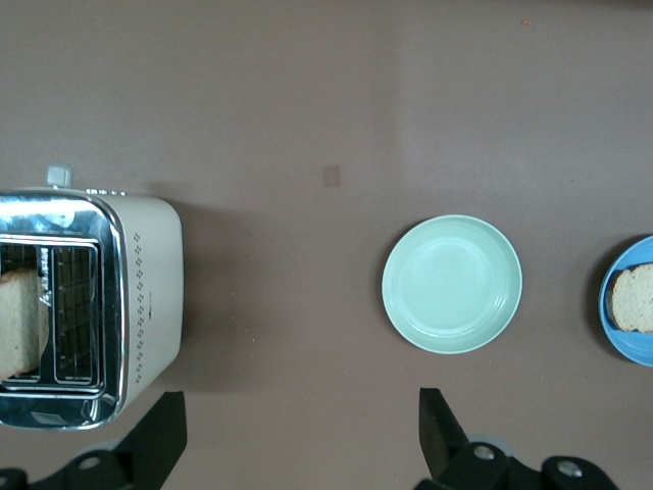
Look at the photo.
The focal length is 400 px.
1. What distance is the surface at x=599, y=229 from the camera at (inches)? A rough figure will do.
23
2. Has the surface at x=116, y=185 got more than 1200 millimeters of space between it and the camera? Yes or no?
No.
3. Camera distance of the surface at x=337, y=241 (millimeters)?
571
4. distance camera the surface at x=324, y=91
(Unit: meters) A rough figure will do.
0.55
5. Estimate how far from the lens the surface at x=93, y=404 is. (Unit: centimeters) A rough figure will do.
40
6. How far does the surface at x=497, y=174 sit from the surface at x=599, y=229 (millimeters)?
173
